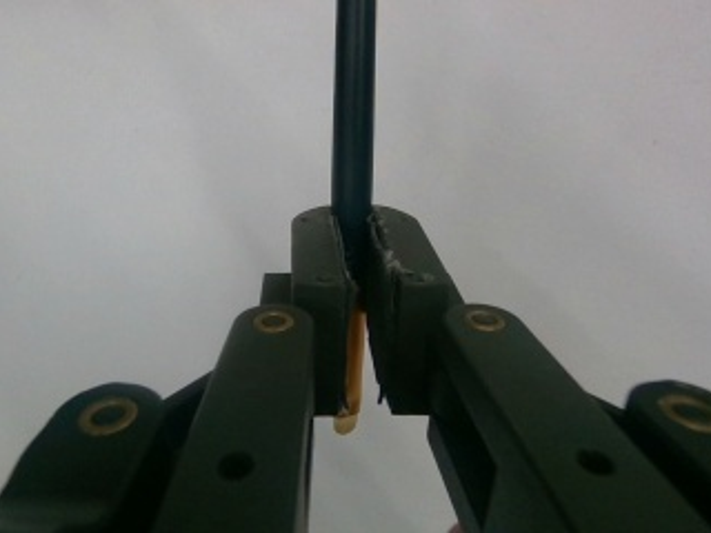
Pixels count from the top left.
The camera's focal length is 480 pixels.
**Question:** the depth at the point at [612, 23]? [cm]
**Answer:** About 19.7 centimeters.

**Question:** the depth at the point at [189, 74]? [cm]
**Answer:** About 17.5 centimeters.

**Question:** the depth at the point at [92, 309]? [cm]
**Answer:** About 15.2 centimeters.

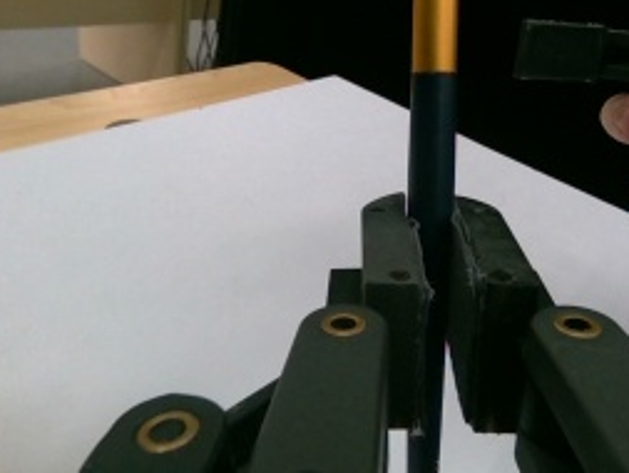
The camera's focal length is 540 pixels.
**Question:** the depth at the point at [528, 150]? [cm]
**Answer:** About 112.4 centimeters.

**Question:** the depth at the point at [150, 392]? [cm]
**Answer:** About 23.5 centimeters.

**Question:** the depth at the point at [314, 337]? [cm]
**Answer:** About 7.0 centimeters.

